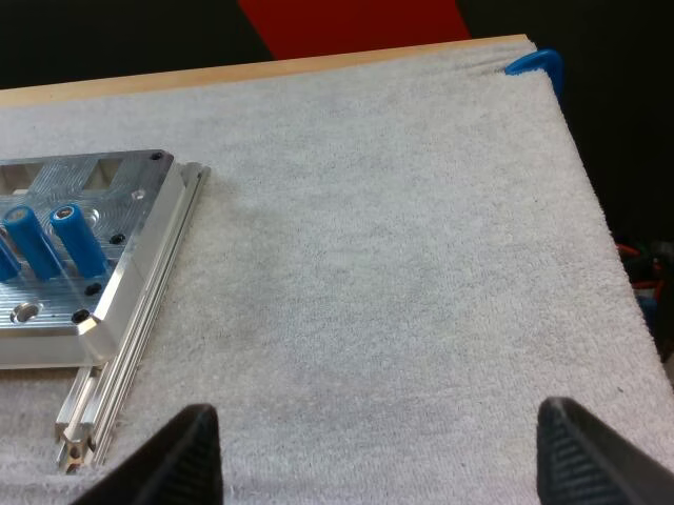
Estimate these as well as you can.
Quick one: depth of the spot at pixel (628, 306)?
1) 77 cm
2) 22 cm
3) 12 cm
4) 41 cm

4

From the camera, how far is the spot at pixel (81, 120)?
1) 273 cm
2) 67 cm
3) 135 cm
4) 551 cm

2

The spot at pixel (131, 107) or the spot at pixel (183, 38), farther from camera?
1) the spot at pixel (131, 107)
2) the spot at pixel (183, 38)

2

